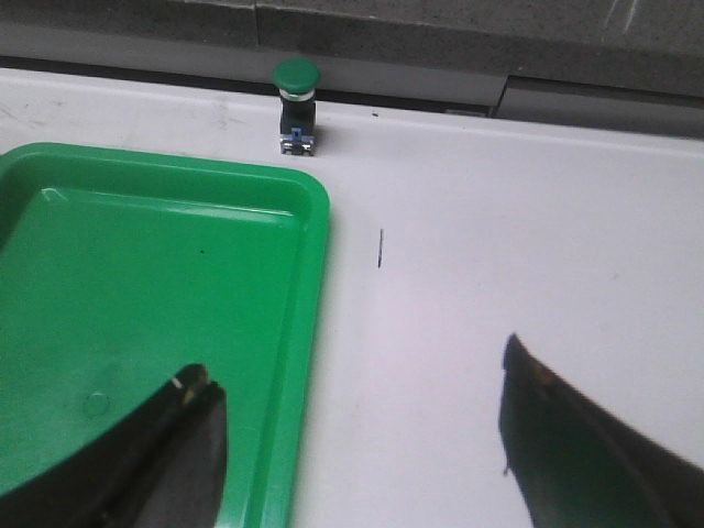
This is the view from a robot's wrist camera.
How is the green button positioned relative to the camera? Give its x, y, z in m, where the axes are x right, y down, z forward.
[-0.041, -0.139, 0.433]
